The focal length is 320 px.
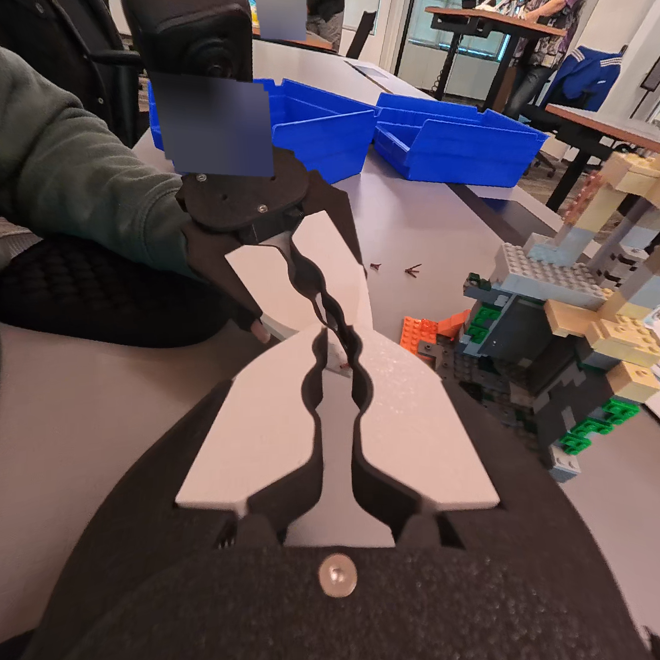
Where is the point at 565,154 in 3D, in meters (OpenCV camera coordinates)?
(3.129, -2.303, 4.354)

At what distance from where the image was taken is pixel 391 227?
472mm

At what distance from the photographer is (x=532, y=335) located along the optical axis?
259 millimetres

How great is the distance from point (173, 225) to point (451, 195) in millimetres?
520

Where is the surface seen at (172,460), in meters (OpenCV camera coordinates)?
(-0.035, 0.029, 0.071)

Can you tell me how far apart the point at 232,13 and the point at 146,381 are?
0.205 meters

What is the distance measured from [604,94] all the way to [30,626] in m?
4.978

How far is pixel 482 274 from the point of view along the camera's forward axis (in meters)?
0.414

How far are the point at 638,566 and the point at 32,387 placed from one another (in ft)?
1.285

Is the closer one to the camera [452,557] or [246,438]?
[452,557]

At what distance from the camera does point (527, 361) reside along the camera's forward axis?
10.83 inches

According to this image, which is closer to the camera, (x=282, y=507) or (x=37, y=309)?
(x=282, y=507)

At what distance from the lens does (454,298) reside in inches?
14.28

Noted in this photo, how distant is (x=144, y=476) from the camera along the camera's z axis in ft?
0.221

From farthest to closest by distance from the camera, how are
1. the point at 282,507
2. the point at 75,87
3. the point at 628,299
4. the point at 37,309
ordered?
the point at 75,87, the point at 37,309, the point at 628,299, the point at 282,507

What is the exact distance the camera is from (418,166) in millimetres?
620

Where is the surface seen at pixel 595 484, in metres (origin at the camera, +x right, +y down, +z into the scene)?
(0.186, 0.109, 0.215)

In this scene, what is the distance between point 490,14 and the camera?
8.141 ft

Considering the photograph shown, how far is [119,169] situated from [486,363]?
0.359m

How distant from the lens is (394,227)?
47.4cm

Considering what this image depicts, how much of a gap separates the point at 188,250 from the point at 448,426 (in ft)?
0.526

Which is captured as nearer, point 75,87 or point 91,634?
point 91,634

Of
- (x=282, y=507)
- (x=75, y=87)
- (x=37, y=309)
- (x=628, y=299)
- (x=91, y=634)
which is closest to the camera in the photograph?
(x=91, y=634)
